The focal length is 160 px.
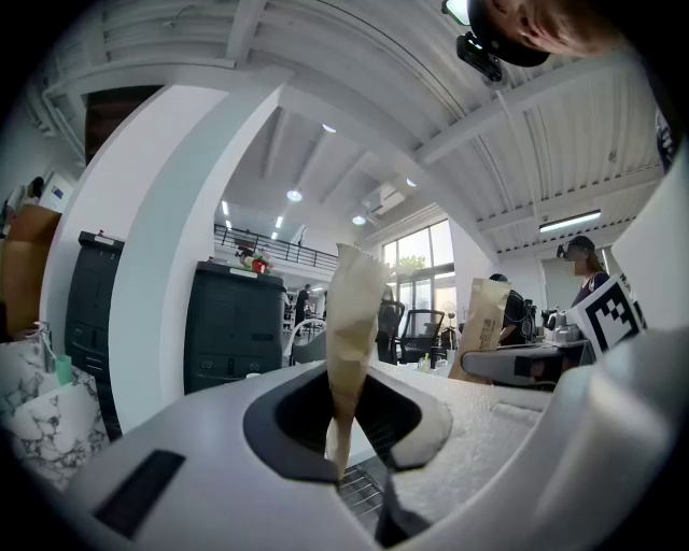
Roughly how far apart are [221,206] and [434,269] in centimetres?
793.6

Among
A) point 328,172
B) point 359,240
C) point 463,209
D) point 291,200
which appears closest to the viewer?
point 463,209

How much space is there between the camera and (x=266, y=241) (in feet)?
19.307

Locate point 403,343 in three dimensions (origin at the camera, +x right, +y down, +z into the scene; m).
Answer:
(0.639, 0.717, 1.616)

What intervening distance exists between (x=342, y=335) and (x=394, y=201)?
20.852 ft

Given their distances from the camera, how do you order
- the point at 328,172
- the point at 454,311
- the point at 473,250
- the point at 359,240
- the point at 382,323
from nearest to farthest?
the point at 382,323 < the point at 473,250 < the point at 454,311 < the point at 328,172 < the point at 359,240

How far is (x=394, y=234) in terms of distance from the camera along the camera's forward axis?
20.901 ft

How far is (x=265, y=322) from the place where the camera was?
2.547 ft

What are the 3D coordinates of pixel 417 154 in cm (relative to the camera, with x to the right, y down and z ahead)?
(77.1, -129.2, 137.9)

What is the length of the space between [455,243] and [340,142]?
15.016 ft

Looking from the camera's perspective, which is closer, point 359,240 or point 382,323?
point 382,323

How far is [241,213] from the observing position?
209.27 inches

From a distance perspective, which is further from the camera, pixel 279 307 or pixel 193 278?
pixel 279 307

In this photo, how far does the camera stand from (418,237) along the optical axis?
5.725 metres

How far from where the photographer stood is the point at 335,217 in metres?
6.853

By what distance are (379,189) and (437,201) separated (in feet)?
12.468

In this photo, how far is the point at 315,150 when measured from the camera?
4.199 meters

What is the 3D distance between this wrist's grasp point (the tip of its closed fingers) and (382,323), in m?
1.382

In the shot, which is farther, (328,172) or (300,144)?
(328,172)

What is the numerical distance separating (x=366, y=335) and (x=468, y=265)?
207.87 inches

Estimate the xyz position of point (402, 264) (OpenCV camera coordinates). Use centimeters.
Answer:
(225.2, -50.5, 603.9)

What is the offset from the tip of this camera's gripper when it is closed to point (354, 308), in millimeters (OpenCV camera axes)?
(-3, -40, -40)

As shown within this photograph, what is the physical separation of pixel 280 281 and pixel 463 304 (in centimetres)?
491.8

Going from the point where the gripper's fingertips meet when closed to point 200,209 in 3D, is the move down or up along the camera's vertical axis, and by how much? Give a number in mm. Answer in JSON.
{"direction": "up", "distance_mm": 307}

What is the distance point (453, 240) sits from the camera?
4394 millimetres

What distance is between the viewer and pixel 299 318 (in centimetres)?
478.8

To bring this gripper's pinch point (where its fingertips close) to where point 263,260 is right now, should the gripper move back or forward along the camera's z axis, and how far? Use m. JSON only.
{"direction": "forward", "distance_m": 0.671}
